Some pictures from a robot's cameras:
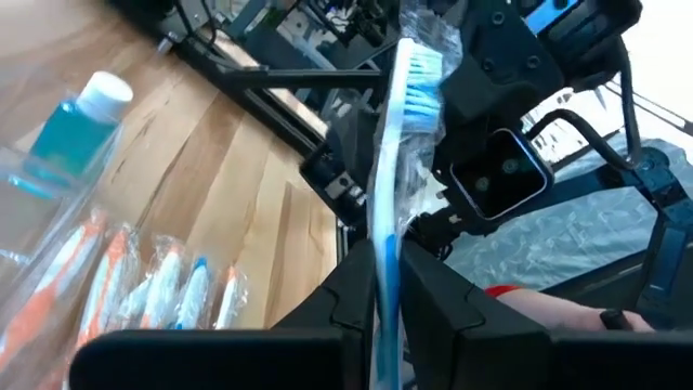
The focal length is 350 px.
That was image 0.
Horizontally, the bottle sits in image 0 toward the left.
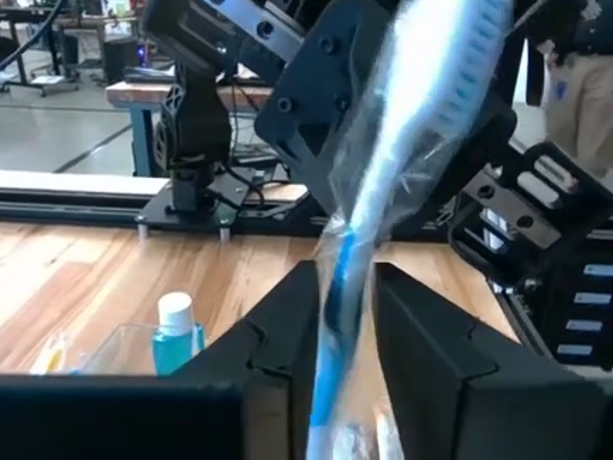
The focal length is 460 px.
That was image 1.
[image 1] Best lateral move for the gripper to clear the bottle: right.
